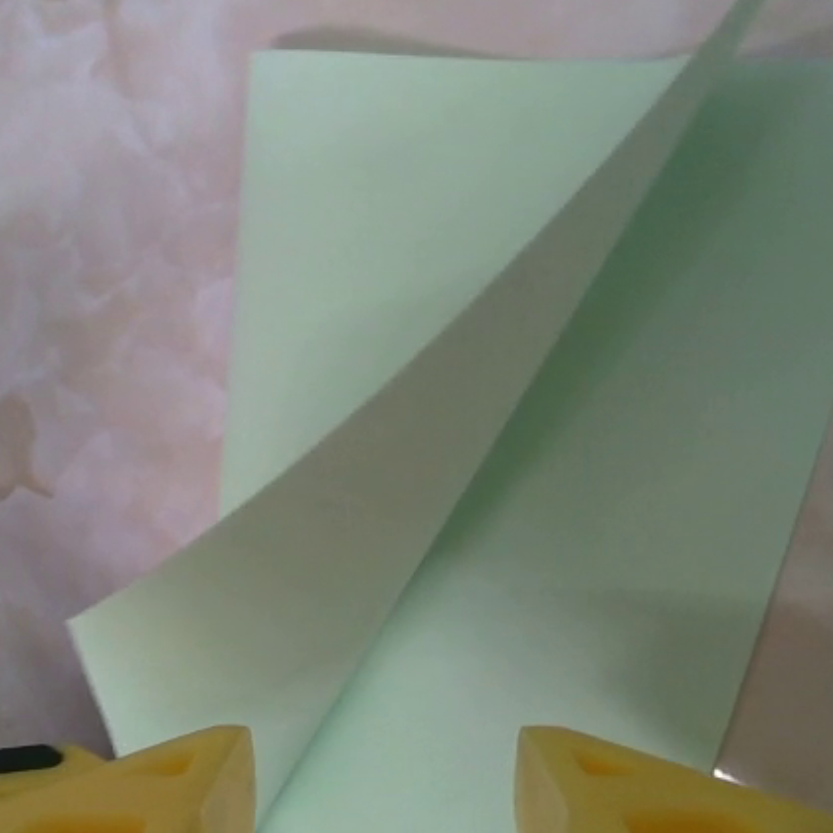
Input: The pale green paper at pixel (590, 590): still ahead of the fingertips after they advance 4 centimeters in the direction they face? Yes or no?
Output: No
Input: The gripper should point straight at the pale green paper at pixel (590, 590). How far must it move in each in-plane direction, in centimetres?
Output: 3 centimeters to the right and 1 centimeter up
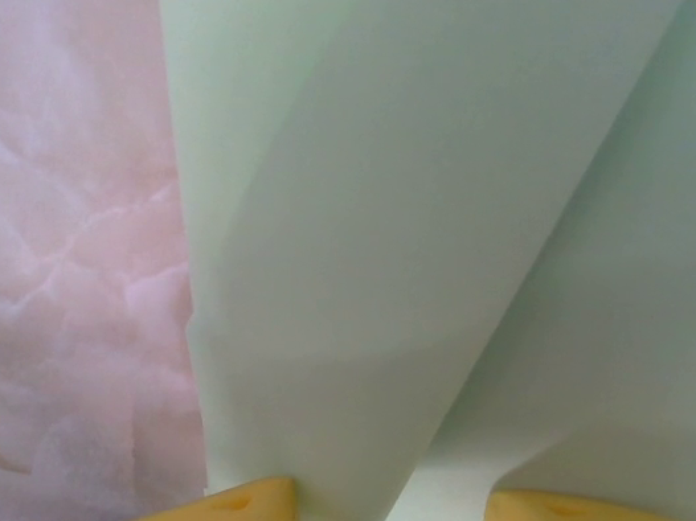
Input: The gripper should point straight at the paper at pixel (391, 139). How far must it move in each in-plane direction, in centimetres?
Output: 0 centimeters to the left and 6 centimeters up
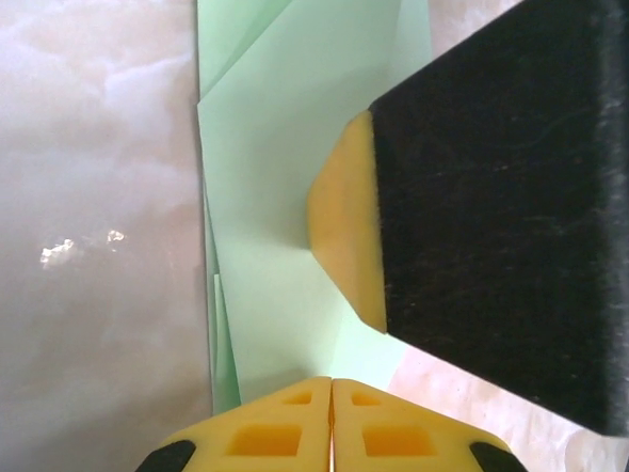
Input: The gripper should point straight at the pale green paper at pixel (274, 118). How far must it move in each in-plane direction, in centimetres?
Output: 2 centimeters to the left and 5 centimeters up
